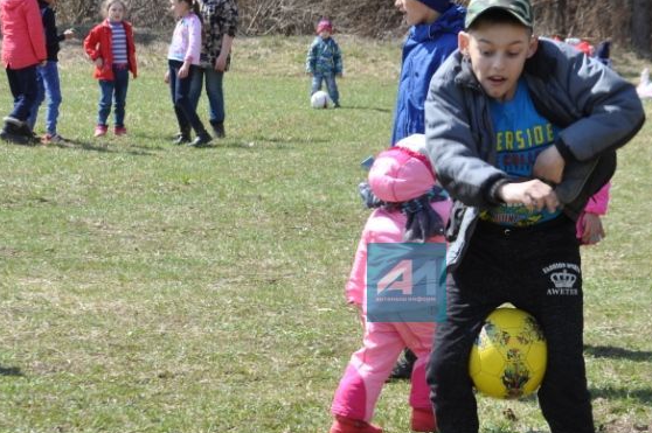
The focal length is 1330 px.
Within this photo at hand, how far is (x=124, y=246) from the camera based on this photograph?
10.8 meters

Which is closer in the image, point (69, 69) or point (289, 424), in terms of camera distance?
point (289, 424)

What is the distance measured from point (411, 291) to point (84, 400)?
185 cm

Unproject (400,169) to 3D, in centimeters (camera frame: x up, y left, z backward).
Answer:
(19, -31, -555)

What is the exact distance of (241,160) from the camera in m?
15.9

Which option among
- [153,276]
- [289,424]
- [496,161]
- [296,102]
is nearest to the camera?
[496,161]

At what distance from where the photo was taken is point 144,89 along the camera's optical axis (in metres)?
24.1

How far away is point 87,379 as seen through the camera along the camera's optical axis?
6783 millimetres

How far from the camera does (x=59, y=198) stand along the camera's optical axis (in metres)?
12.8

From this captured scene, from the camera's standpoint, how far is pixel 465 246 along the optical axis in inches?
166

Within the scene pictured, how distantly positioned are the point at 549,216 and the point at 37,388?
3278 millimetres

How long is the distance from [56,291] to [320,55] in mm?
13877

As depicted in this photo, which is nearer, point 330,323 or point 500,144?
point 500,144

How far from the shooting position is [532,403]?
6.50m

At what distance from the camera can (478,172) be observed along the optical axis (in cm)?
391

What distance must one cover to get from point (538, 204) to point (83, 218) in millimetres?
8580

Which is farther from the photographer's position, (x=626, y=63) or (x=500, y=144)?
(x=626, y=63)

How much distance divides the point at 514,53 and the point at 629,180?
41.4 feet

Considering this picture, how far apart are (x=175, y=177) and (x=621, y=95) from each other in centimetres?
1057

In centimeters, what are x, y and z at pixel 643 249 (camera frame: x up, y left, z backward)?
(-29, -285, -1183)

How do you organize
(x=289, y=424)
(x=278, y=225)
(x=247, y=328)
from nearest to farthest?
(x=289, y=424)
(x=247, y=328)
(x=278, y=225)

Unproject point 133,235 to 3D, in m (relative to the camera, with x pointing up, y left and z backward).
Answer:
(-0.16, 1.61, -11.30)

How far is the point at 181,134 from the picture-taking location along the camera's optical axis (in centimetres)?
1718
